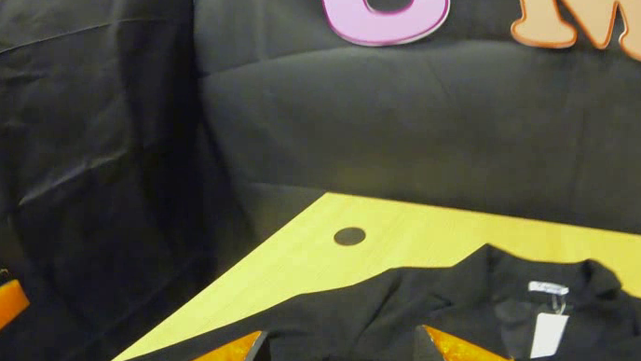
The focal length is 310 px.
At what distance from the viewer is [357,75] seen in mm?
631

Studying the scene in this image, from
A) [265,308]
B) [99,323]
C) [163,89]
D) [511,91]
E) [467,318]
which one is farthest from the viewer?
[163,89]

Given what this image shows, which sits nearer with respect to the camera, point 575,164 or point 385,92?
point 575,164

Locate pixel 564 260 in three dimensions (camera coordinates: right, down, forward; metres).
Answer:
(0.359, 0.112, 0.332)

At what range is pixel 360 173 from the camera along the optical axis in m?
0.725

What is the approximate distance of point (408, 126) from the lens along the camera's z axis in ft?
2.033

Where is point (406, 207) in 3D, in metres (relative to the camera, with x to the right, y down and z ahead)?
(0.166, 0.055, 0.575)

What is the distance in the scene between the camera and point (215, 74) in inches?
33.10

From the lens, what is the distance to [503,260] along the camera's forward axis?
1.142ft

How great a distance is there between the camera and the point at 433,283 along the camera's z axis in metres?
0.347

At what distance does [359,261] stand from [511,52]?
1.648 ft

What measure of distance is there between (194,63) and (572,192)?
1073mm

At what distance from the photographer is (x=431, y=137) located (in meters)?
0.598

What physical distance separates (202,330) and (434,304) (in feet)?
0.966

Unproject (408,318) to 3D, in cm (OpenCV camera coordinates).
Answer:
(9.7, 16.6, 29.2)

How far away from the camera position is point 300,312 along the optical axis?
13.26 inches

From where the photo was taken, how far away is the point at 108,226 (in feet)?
2.219

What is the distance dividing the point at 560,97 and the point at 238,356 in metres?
0.614

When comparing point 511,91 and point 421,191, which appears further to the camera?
point 421,191

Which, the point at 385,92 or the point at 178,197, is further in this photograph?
the point at 178,197

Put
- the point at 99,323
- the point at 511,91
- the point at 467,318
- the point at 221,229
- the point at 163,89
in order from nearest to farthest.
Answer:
the point at 467,318 → the point at 511,91 → the point at 99,323 → the point at 163,89 → the point at 221,229

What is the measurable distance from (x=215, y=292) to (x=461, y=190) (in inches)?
20.32

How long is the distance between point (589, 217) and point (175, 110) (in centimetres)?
110.1
